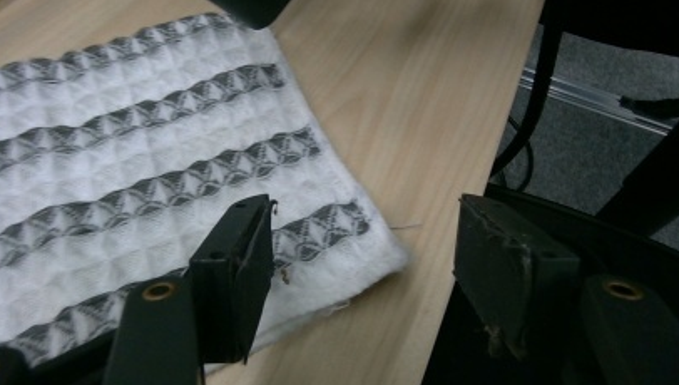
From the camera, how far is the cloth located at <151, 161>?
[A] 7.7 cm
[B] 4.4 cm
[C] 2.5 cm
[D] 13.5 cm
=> [D]
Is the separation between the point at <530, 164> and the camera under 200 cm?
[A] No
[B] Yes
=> [B]
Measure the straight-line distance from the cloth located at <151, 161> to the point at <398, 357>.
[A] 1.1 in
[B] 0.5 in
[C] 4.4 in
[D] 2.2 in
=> [C]
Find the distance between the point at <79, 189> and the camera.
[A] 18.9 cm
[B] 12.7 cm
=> [B]
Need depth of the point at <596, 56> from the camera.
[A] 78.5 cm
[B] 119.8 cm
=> [B]
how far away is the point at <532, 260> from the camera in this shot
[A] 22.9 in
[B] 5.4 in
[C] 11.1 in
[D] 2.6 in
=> [D]
